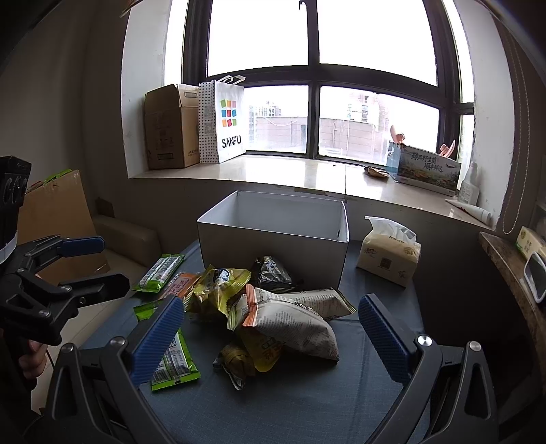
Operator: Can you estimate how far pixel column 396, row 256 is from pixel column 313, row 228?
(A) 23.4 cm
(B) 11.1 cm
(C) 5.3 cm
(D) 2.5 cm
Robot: (A)
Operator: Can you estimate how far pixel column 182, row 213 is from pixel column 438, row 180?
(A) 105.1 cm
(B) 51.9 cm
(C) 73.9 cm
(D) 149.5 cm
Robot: (A)
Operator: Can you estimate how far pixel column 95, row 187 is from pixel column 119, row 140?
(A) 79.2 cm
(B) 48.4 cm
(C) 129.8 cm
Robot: (B)
